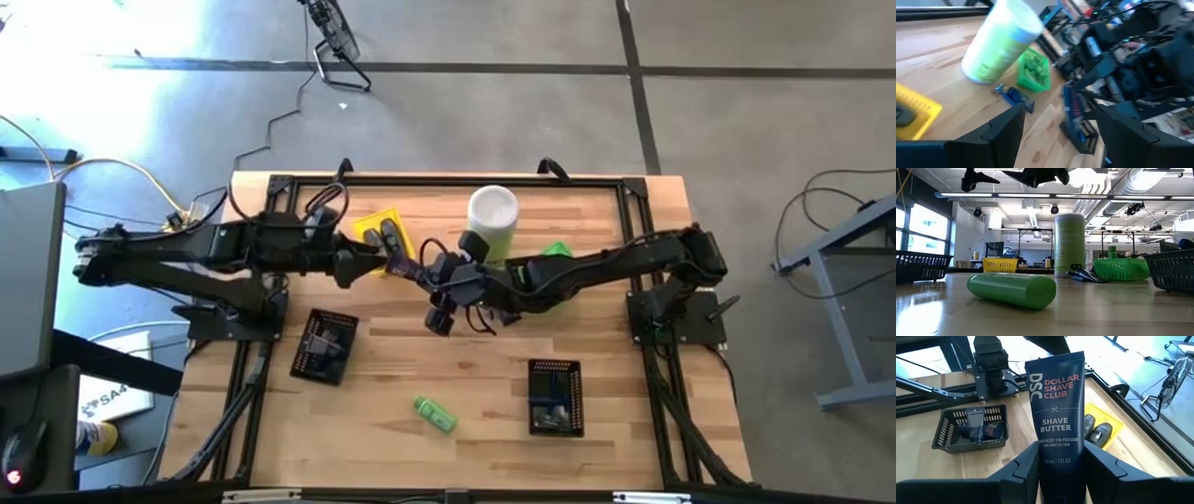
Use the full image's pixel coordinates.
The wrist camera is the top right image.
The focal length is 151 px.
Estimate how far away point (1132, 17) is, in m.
0.460
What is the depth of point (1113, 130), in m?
0.080
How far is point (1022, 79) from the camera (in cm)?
47.2
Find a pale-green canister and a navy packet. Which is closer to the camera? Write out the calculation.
Pale-green canister: pixel (1002, 42), depth ~ 30.4 cm
Navy packet: pixel (1012, 95), depth ~ 44.3 cm
Compare the depths: 30.4 < 44.3
Closer to the camera: pale-green canister
